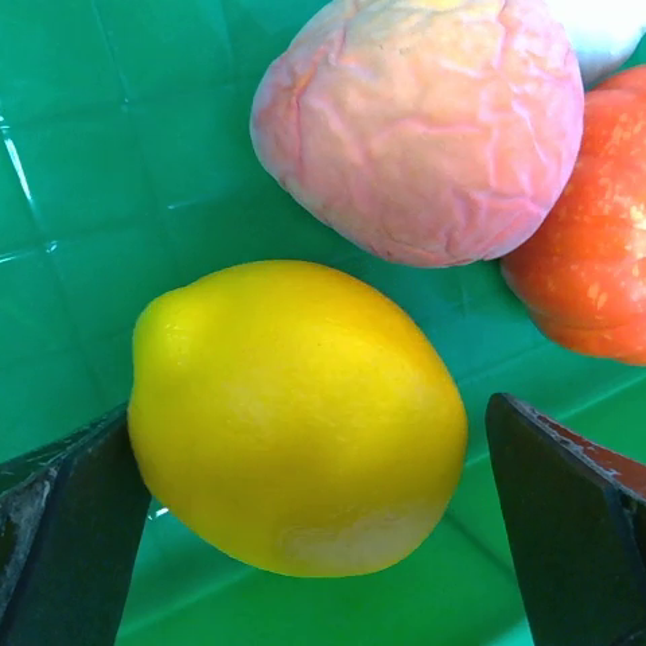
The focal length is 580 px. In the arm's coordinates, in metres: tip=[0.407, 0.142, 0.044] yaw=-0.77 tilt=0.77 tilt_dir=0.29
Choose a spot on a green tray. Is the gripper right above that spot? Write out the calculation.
Green tray: at (19, 181)
Going straight down, the gripper lands at: (324, 407)
Gap right in the image ~ -0.064 m
Gap up in the image ~ 0.055 m
Image right, in the arm's axes = (cos(yaw), sin(yaw)) = (cos(-0.77), sin(-0.77)) = (0.718, -0.696)
Image up, in the arm's axes = (-sin(yaw), cos(yaw)) = (0.696, 0.718)
Move = gap right * image right + gap up * image up = -0.064 * (0.718, -0.696) + 0.055 * (0.696, 0.718) = (-0.008, 0.084) m
New position = tip + move = (0.407, 0.142) + (-0.008, 0.084) = (0.399, 0.226) m
Distance to move = sqrt((-0.008)**2 + 0.084**2) = 0.084 m
Lined up (within 0.02 m)? 0.084 >= 0.02, so no
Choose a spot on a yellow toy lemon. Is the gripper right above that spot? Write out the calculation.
Yellow toy lemon: at (298, 411)
Going straight down, the gripper lands at: (324, 407)
Gap right in the image ~ -0.021 m
Gap up in the image ~ 0.014 m
Image right, in the arm's axes = (cos(yaw), sin(yaw)) = (cos(-0.77), sin(-0.77)) = (0.718, -0.696)
Image up, in the arm's axes = (-sin(yaw), cos(yaw)) = (0.696, 0.718)
Move = gap right * image right + gap up * image up = -0.021 * (0.718, -0.696) + 0.014 * (0.696, 0.718) = (-0.005, 0.025) m
New position = tip + move = (0.407, 0.142) + (-0.005, 0.025) = (0.402, 0.167) m
Distance to move = sqrt((-0.005)**2 + 0.025**2) = 0.025 m
Lined up (within 0.02 m)? 0.025 >= 0.02, so no
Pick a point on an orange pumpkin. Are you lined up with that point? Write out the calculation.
Orange pumpkin: at (642, 268)
Going straight down, the gripper lands at: (324, 407)
Gap right in the image ~ 0.070 m
Gap up in the image ~ 0.036 m
Image right, in the arm's axes = (cos(yaw), sin(yaw)) = (cos(-0.77), sin(-0.77)) = (0.718, -0.696)
Image up, in the arm's axes = (-sin(yaw), cos(yaw)) = (0.696, 0.718)
Move = gap right * image right + gap up * image up = 0.070 * (0.718, -0.696) + 0.036 * (0.696, 0.718) = (0.075, -0.023) m
New position = tip + move = (0.407, 0.142) + (0.075, -0.023) = (0.482, 0.119) m
Distance to move = sqrt(0.075**2 + (-0.023)**2) = 0.078 m
Lined up (within 0.02 m)? 0.078 >= 0.02, so no
